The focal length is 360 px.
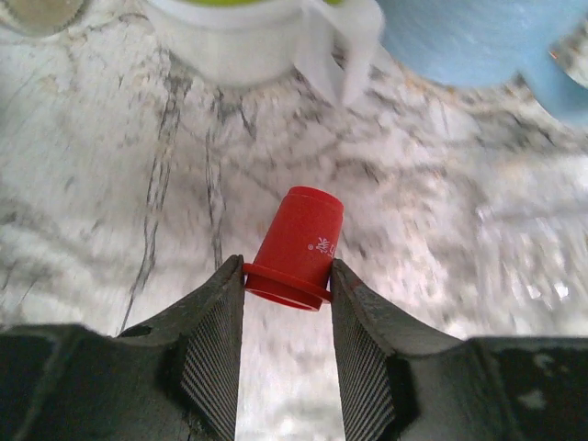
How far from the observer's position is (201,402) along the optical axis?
0.249 ft

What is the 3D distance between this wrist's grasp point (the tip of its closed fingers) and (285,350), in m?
0.05

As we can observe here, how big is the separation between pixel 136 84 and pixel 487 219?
0.19 meters

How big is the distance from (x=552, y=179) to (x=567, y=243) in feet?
0.11

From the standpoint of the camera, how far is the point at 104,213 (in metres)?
0.17

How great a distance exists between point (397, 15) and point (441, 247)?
0.359ft

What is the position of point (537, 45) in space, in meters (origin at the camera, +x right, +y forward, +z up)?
(0.099, 0.144, 0.072)

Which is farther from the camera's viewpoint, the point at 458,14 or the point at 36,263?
the point at 36,263

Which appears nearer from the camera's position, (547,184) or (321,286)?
(321,286)

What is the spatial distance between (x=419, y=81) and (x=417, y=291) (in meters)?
0.11

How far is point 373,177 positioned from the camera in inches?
7.12

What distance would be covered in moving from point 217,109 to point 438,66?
105 mm

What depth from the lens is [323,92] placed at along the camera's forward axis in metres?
0.16

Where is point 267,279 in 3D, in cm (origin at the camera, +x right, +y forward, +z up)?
(-0.9, 12.8, -2.1)

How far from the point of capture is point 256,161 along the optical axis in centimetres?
17.8

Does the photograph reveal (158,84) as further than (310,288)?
Yes

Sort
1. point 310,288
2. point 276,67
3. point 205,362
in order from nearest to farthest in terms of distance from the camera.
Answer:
point 205,362 < point 310,288 < point 276,67

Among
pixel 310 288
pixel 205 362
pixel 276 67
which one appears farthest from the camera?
pixel 276 67

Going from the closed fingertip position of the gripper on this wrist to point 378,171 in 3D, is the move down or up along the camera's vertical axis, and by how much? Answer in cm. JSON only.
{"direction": "up", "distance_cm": 4.3}

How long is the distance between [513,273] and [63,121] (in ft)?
0.78

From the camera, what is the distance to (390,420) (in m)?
0.07

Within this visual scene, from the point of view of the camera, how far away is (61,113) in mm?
174

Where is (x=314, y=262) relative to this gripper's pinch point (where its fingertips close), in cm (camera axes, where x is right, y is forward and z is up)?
(1.4, -2.0, 0.3)

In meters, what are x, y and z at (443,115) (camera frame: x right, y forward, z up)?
(0.076, 0.183, 0.054)

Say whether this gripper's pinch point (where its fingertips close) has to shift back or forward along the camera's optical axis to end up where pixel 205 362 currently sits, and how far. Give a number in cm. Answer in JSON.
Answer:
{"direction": "back", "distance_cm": 7.1}

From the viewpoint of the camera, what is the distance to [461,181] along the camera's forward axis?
183mm

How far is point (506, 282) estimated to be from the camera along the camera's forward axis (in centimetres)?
18.3
